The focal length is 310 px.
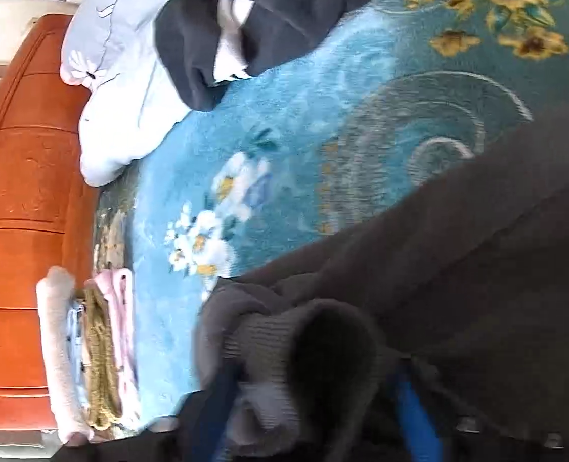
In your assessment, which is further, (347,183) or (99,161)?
(99,161)

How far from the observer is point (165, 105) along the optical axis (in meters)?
0.441

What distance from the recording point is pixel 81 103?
951 millimetres

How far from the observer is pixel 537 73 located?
0.108 m

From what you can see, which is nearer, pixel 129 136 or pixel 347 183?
pixel 347 183

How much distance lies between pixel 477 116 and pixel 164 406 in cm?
47.5

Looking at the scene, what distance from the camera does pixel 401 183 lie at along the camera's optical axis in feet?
0.538

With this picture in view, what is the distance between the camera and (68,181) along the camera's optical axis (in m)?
0.911

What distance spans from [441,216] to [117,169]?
2.349 ft

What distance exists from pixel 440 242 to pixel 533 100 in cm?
9.7

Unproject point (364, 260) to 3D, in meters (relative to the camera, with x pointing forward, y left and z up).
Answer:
(0.139, -0.037, -0.013)

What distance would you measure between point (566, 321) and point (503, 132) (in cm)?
9.5

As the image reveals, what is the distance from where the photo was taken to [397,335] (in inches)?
5.29

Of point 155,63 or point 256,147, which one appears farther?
point 155,63

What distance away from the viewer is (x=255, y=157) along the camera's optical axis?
0.898ft

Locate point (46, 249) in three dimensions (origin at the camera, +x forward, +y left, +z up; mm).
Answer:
(833, 816, -22)

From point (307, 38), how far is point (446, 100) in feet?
0.472

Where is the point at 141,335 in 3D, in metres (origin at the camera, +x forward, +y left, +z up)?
(0.454, 0.241, -0.163)

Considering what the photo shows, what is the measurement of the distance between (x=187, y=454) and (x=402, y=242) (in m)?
0.116

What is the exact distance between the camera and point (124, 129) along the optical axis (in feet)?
1.675

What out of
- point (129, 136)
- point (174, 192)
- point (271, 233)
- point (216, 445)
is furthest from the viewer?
point (129, 136)

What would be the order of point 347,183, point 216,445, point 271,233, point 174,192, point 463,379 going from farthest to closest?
point 174,192 → point 271,233 → point 347,183 → point 463,379 → point 216,445

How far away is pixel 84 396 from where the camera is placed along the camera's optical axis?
0.421 meters
